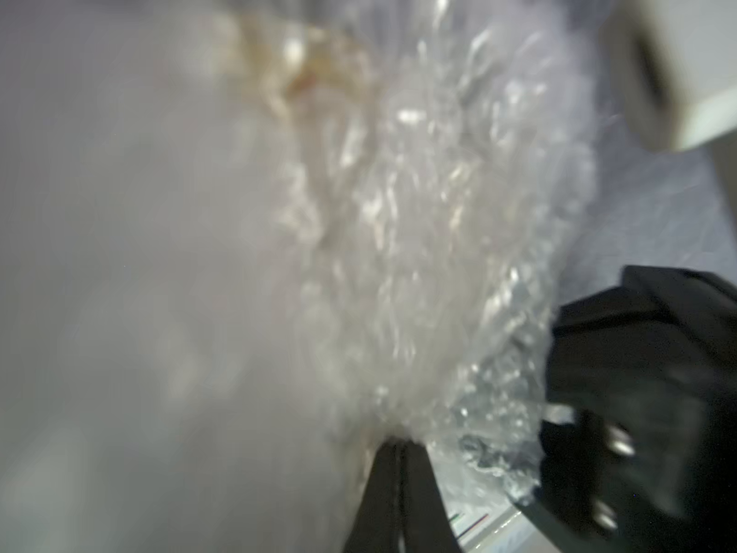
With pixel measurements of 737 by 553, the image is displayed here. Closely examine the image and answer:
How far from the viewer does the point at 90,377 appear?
7.9cm

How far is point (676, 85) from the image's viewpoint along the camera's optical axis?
0.152 feet

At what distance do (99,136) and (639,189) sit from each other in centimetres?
21.1

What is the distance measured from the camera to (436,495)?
6.8cm

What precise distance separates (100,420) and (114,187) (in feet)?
0.185

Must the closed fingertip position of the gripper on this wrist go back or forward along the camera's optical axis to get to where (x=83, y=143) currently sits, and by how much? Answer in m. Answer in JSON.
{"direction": "back", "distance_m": 0.032}

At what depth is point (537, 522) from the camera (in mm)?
81

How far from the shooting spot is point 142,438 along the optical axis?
9.0cm

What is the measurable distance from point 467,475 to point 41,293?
0.109 m

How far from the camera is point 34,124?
6.0 cm

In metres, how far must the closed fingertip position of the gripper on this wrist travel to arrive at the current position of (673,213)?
0.212

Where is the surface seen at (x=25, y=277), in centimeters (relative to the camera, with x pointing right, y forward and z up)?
(-6.9, 6.8, 0.0)

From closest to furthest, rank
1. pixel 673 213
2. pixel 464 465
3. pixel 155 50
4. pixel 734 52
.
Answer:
pixel 734 52, pixel 155 50, pixel 464 465, pixel 673 213

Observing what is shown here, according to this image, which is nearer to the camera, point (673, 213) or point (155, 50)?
point (155, 50)

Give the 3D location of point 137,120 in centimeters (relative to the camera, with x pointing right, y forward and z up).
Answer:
(-4.6, 6.5, 2.9)

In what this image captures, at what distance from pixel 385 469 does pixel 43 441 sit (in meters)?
0.083

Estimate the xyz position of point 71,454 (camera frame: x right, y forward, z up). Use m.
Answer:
(-0.075, 0.084, -0.042)

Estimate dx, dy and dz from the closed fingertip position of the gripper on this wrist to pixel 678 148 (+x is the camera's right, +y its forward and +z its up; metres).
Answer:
(0.049, -0.044, 0.071)

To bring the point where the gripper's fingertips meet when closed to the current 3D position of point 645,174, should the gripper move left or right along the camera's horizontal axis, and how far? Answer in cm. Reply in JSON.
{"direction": "right", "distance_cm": 13.4}

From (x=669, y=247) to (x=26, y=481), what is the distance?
30.8 cm

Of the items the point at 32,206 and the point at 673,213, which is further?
the point at 673,213

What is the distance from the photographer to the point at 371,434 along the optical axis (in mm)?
92

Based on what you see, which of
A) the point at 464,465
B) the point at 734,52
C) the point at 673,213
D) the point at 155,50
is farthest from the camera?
the point at 673,213

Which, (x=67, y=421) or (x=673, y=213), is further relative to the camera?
(x=673, y=213)

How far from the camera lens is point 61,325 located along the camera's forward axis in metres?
0.073

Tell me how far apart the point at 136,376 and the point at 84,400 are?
0.037 feet

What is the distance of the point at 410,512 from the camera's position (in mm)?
65
